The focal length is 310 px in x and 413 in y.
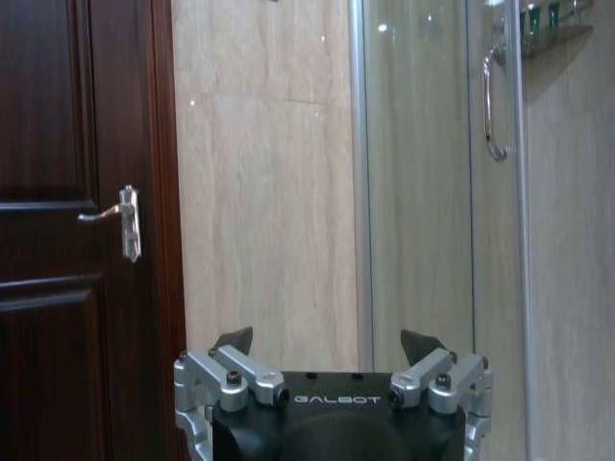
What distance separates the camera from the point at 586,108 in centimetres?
105.5

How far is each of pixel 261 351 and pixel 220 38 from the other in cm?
59.7

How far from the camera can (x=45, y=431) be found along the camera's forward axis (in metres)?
0.72

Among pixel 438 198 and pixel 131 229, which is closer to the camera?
pixel 438 198

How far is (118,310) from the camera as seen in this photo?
76.3cm

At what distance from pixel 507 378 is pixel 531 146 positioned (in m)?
0.93

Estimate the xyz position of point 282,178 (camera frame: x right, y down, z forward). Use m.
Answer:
(-0.083, -0.109, 0.822)

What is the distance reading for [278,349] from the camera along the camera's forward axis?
81.9 cm

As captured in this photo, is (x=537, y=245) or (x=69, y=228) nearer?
(x=69, y=228)

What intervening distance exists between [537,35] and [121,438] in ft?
5.31

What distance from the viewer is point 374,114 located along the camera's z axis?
2.868 ft

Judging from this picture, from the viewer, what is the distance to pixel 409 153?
748 millimetres

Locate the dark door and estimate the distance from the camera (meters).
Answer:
[68,241], 0.727 meters

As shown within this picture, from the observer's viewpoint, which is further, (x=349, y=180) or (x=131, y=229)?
(x=349, y=180)

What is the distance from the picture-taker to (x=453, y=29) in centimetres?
62.5

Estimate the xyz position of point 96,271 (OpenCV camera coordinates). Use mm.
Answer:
(-526, 70, 746)

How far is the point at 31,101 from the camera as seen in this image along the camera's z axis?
0.70m

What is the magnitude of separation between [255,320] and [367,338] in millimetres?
319
